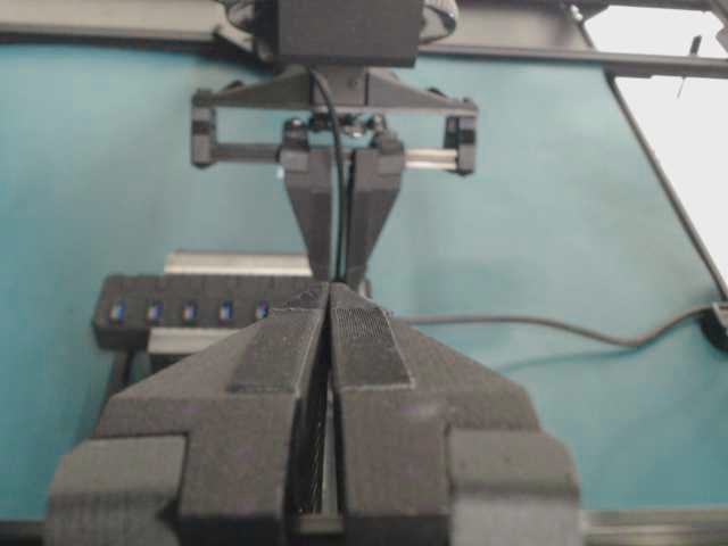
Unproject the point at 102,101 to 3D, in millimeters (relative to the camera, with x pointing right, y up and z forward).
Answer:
(-233, 156, 679)

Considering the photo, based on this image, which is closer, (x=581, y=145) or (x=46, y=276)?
(x=46, y=276)

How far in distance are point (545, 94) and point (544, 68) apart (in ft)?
0.18

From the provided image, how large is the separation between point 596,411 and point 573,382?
0.078ft

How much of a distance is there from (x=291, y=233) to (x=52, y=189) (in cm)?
19.9

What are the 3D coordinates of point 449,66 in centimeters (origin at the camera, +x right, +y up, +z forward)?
(10.5, 21.3, 76.4)

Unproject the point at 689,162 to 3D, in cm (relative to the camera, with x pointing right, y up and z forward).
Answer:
(31.2, 9.7, 66.2)

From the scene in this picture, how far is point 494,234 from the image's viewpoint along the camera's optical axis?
57.2 centimetres

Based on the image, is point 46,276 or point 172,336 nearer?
point 172,336

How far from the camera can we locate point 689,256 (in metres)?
0.57

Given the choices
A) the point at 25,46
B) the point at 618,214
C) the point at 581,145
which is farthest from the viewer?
the point at 25,46

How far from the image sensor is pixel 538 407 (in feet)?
1.49

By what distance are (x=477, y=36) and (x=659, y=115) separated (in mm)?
221

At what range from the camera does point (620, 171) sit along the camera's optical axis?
644 mm

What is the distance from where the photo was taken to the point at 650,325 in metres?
0.51

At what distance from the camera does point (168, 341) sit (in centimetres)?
41.1

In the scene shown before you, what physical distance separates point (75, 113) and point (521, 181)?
0.41m

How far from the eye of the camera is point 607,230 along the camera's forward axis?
1.915ft

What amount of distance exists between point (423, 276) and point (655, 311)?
0.554 ft

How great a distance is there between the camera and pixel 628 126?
0.70 meters

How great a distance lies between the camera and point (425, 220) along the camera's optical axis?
22.85 inches

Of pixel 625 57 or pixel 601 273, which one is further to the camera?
pixel 625 57

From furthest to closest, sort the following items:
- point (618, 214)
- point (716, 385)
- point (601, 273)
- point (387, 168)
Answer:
point (618, 214)
point (601, 273)
point (716, 385)
point (387, 168)
